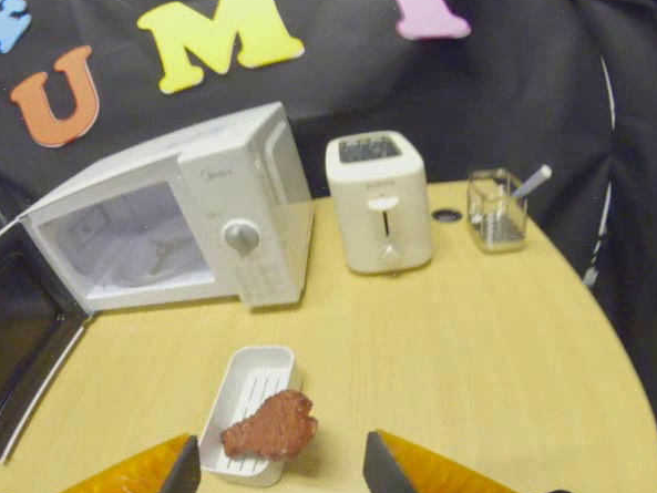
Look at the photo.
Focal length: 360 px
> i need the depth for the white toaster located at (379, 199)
Estimated at 45.3 centimetres.
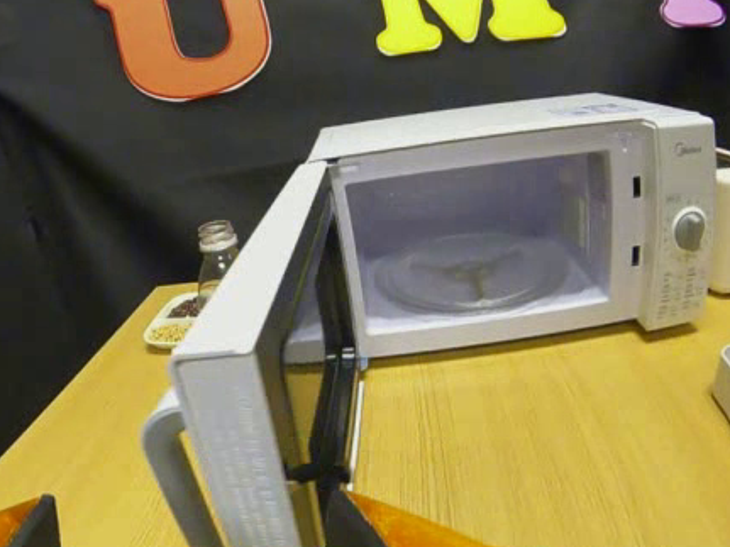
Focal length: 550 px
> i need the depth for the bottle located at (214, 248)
Estimated at 39.0 centimetres.
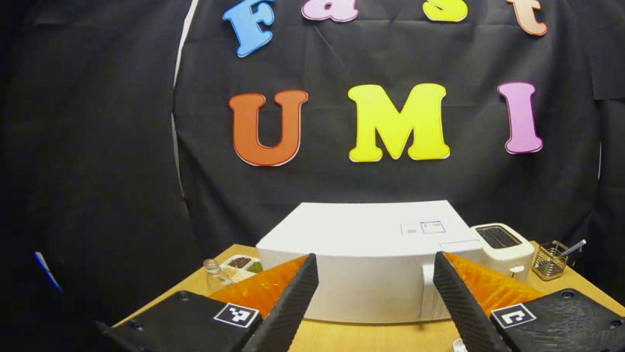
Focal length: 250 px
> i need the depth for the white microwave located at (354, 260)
Estimated at 35.9 centimetres.
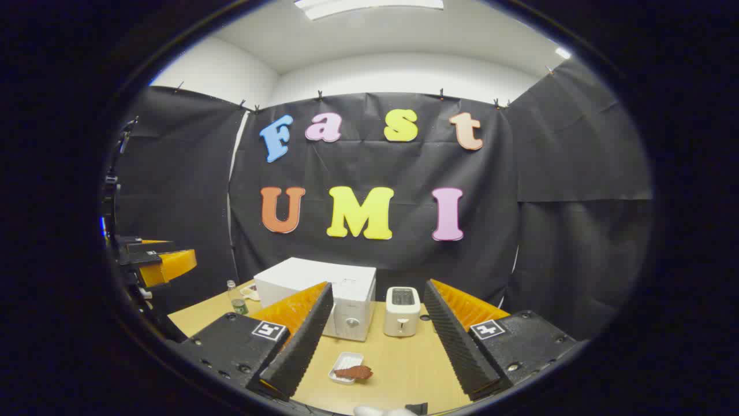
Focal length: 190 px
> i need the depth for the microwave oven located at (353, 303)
Estimated at 49.5 centimetres.
